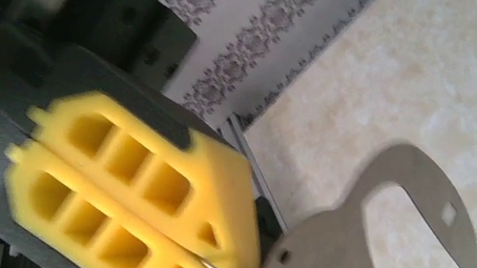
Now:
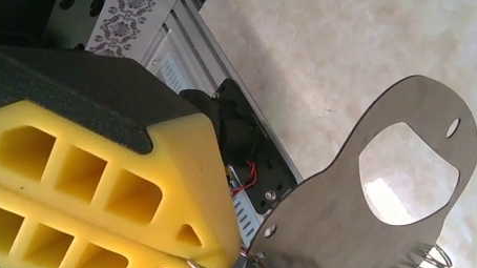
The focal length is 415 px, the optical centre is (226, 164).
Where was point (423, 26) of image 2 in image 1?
[450, 177]
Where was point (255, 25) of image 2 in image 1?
[294, 153]
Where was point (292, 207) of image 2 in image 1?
moved
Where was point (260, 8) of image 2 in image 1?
[300, 140]
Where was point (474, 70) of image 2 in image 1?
out of view
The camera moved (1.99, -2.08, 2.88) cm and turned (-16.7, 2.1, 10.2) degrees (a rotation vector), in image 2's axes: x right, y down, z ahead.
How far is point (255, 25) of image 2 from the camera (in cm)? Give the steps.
In image 1: (294, 153)
Lens distortion: small
With the camera's turn undone = (294, 153) rotated by (16.7, -2.1, -10.2) degrees = (267, 17)
Shift in x = 267 - 255 = 12 px
Pixels from centre = 267 - 226 = 41 px
Depth = (focal length * move right - pixels from centre * move ahead) / shift = (415 * 1.99 - 41 * 2.88) / 12 = (825.85 - 118.08) / 12 = 707.77 / 12 = 59.0 cm
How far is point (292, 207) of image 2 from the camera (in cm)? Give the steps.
In image 1: it moved, so can't triangulate
Estimated depth ≈ 11.9 cm
